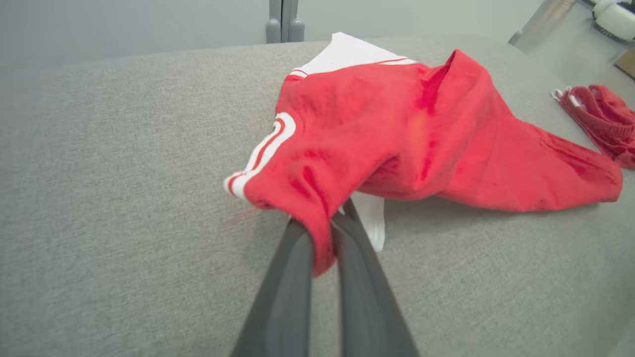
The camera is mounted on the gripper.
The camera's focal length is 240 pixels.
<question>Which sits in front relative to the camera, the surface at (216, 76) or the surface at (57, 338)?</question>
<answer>Going with the surface at (57, 338).</answer>
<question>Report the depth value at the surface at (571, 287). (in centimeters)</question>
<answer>Roughly 21 cm from the viewpoint.</answer>
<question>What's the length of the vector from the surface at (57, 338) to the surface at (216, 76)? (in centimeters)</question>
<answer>Around 25 cm.</answer>
